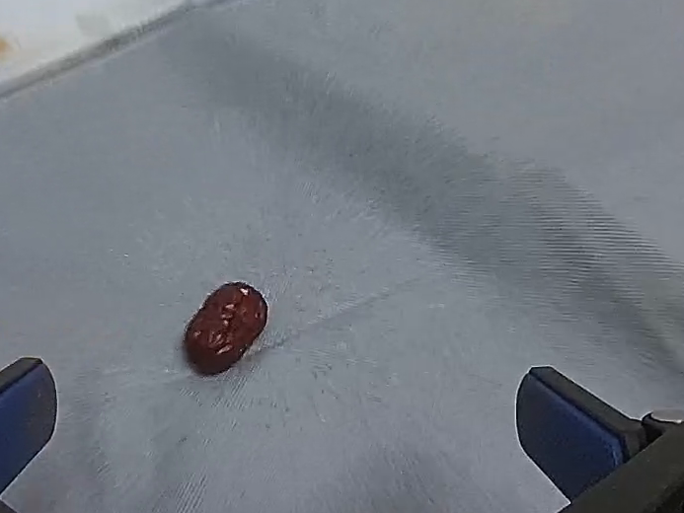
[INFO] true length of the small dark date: 3 cm
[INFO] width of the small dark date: 2 cm
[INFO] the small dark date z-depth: 23 cm
